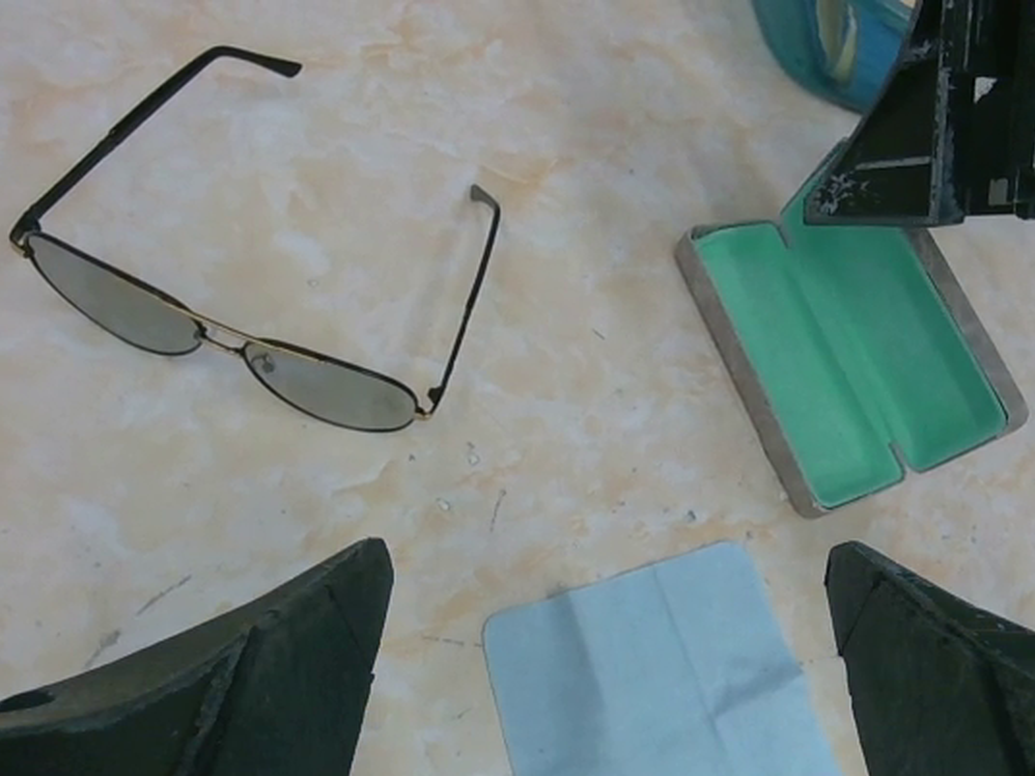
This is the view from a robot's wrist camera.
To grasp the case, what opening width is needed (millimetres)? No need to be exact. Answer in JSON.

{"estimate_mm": 110}

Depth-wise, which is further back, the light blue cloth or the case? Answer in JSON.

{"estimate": "case"}

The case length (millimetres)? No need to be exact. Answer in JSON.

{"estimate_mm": 154}

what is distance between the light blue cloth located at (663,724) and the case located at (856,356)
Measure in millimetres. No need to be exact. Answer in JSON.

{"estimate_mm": 203}

